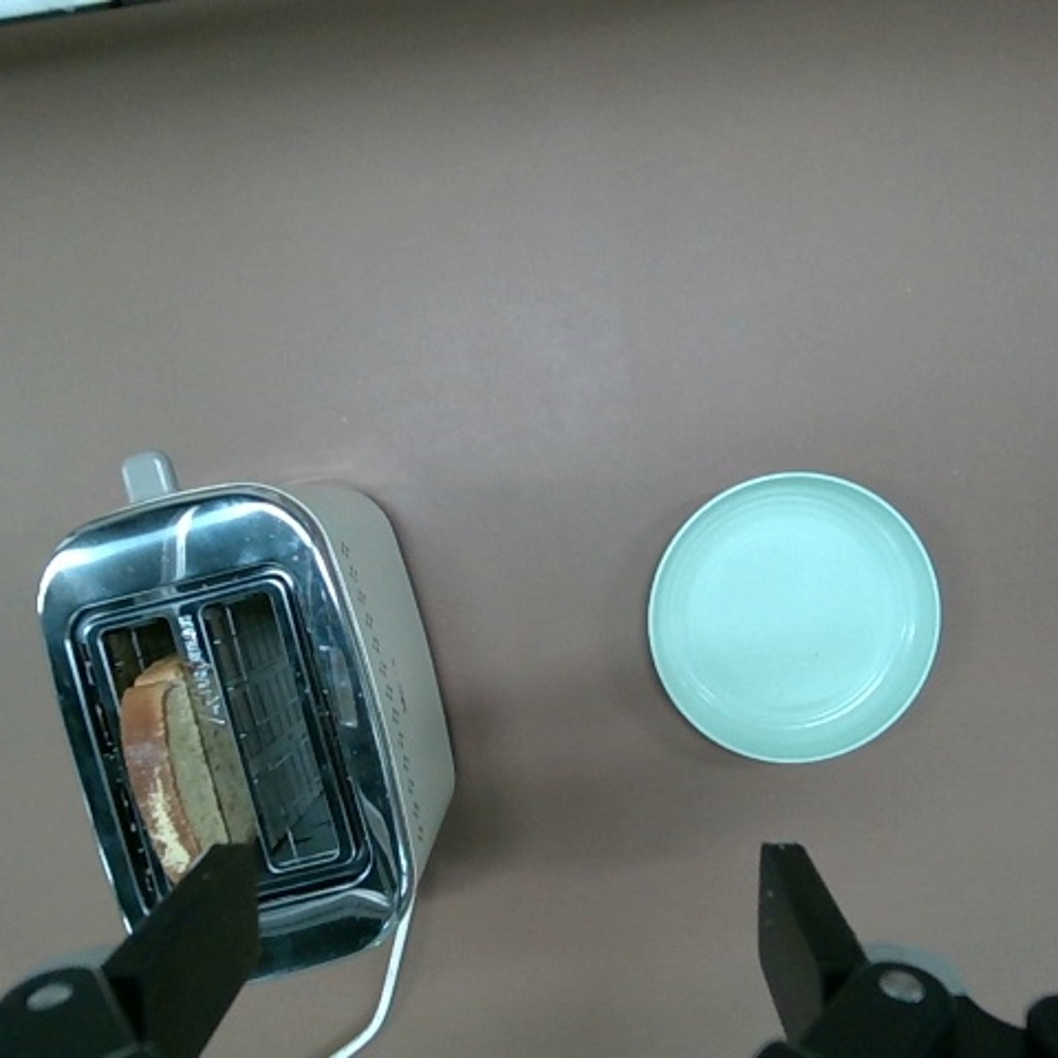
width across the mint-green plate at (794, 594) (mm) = 198
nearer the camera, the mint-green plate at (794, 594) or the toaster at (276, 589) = toaster
